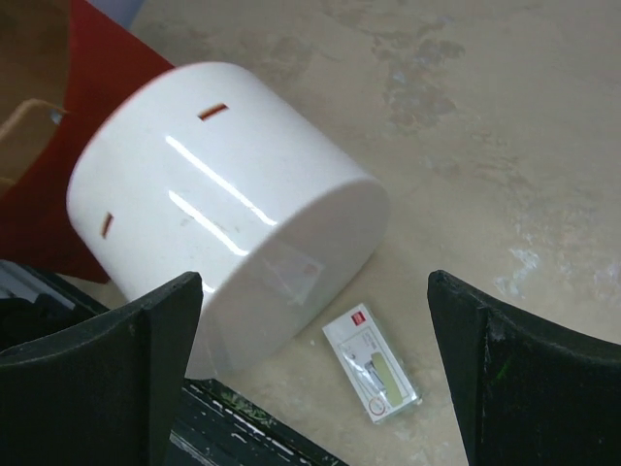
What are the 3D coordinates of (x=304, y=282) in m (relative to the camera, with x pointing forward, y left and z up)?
(0.327, 0.011, -0.038)

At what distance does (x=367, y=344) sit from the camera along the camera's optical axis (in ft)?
1.31

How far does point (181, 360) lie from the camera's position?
0.420ft

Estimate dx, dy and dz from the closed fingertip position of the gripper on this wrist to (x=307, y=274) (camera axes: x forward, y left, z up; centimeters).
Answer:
(17.0, 0.7, -1.4)

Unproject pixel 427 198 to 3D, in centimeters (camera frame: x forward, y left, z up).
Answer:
(45.8, -13.3, 4.8)

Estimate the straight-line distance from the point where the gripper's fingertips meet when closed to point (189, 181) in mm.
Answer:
142

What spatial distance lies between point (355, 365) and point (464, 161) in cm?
27.0

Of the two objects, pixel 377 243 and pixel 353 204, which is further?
pixel 377 243

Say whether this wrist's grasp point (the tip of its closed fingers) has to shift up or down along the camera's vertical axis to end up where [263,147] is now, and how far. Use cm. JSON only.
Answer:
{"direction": "up", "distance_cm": 7.8}

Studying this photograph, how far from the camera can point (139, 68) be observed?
1.228 feet

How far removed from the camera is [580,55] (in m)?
0.45

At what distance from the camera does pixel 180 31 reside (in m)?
0.66

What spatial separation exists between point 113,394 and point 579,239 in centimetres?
45.3

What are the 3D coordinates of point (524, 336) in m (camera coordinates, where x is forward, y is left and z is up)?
(0.083, -0.046, -0.022)

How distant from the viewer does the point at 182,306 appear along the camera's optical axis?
0.13m

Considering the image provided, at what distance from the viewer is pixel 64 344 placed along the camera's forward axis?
0.08 m

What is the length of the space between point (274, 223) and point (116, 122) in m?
0.15

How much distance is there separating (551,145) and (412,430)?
0.35 metres

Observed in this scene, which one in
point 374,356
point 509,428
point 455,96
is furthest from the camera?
point 455,96

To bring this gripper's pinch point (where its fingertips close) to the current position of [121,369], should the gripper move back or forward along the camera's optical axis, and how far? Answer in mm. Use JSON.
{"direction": "back", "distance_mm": 60}

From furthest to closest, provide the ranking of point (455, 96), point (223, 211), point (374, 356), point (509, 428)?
point (455, 96)
point (374, 356)
point (223, 211)
point (509, 428)

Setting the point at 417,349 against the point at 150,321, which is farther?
the point at 417,349

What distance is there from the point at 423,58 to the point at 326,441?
0.49 meters

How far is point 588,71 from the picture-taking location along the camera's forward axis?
0.44 m

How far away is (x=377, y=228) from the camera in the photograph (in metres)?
0.38

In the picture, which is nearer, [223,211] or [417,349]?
[223,211]

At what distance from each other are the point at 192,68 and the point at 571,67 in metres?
0.43
